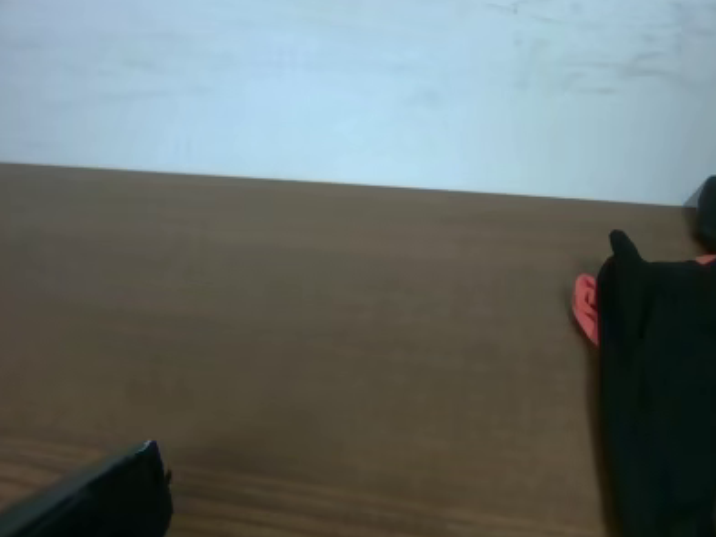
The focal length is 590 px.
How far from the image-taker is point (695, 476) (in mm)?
266

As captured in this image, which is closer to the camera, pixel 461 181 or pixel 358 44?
pixel 358 44

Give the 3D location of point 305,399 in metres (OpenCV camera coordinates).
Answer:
(-0.030, 0.078, 0.364)

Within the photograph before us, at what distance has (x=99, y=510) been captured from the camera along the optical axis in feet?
0.27

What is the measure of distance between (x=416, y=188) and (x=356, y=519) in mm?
407

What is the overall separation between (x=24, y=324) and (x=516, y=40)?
0.46 meters

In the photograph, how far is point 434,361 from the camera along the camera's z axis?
38.6 cm

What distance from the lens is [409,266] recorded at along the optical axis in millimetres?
493

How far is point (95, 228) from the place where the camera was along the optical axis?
0.58m

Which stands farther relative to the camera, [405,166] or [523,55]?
[405,166]

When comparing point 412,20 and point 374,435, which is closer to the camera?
point 374,435

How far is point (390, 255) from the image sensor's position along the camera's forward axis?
0.51 meters

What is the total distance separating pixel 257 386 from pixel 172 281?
0.508ft

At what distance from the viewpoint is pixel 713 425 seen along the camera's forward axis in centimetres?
28.9

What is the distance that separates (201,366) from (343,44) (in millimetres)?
344

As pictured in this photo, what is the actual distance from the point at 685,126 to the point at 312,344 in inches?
16.38

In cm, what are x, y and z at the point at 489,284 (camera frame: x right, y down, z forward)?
(10.5, 1.3, 46.1)

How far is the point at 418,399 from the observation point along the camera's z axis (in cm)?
35.6

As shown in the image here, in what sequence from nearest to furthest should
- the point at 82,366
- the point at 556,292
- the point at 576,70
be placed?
the point at 82,366, the point at 556,292, the point at 576,70

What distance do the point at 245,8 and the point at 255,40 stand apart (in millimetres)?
31

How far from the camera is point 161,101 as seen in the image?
651mm

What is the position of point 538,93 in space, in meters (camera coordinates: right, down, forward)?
(0.176, -0.171, 0.554)

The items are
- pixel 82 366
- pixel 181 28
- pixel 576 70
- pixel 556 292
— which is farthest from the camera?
pixel 181 28
